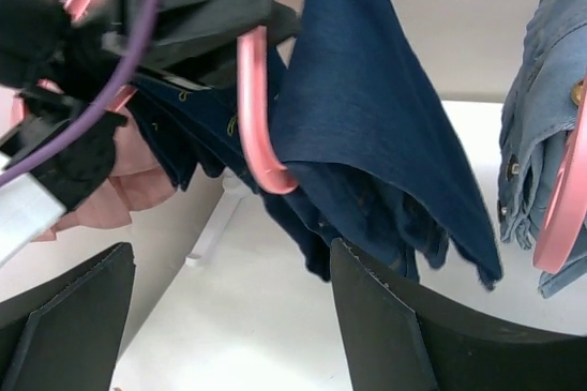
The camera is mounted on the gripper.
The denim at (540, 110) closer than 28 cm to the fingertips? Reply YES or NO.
YES
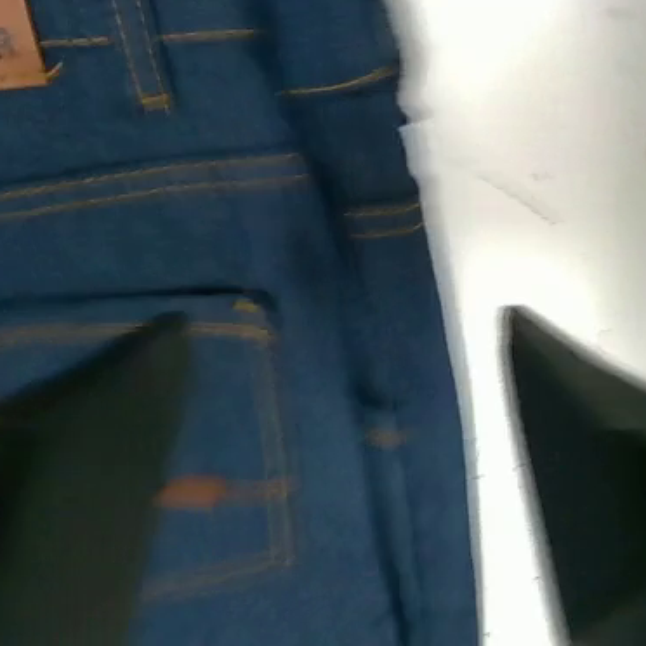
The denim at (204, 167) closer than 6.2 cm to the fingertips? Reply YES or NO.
NO
